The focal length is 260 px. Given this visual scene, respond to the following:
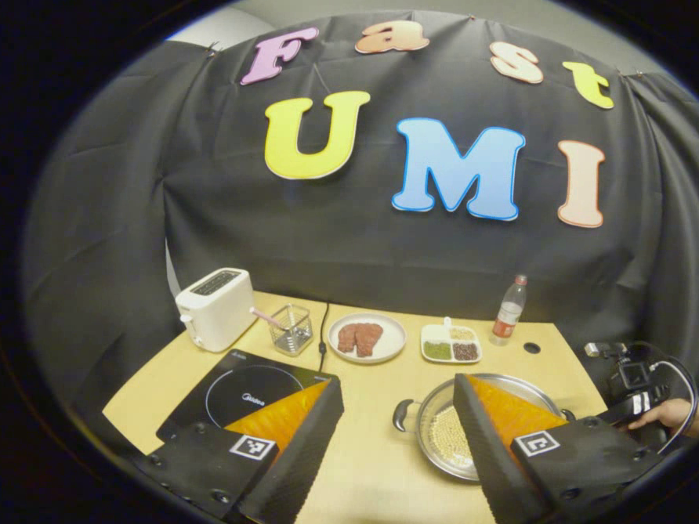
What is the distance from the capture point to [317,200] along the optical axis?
724mm

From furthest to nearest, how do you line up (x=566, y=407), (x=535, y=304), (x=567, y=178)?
(x=535, y=304) → (x=567, y=178) → (x=566, y=407)

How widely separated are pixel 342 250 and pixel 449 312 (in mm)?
414

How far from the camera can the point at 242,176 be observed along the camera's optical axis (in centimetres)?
76.4

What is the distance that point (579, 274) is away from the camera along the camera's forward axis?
0.56m

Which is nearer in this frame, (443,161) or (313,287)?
(443,161)

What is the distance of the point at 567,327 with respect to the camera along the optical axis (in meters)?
0.63

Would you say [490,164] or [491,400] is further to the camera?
[490,164]

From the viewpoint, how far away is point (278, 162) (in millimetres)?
713

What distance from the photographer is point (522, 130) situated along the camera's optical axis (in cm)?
48.2

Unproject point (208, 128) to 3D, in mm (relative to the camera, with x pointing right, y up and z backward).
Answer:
(-587, 589, -735)

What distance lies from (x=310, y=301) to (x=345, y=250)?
0.26 metres

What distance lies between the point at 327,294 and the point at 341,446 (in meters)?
0.58

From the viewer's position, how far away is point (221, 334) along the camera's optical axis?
0.58m

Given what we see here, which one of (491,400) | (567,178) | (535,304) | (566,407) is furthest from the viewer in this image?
(535,304)

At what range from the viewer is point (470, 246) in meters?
0.65

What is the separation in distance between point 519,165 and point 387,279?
556 millimetres

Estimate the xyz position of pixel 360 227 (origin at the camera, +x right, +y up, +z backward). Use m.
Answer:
(0.031, 0.114, -0.720)

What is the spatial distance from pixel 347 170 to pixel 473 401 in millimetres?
684

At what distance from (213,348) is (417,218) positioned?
0.69m

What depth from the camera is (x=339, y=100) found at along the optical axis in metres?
0.59

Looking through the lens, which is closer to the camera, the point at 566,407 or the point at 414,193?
the point at 566,407

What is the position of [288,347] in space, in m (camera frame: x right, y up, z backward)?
(-0.160, -0.240, -0.585)
